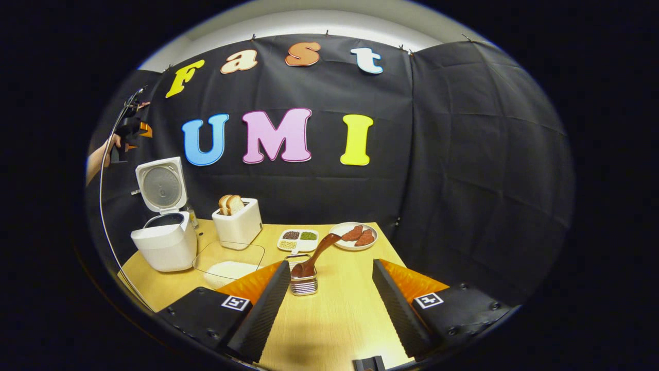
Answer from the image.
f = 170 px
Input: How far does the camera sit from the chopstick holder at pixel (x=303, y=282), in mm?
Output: 341 mm
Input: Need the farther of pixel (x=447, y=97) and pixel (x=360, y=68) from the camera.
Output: pixel (x=360, y=68)
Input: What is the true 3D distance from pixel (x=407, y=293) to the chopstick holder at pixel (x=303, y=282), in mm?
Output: 343 mm
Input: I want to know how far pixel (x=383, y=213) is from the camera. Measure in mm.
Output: 974 mm
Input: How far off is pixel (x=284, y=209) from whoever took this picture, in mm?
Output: 852 mm
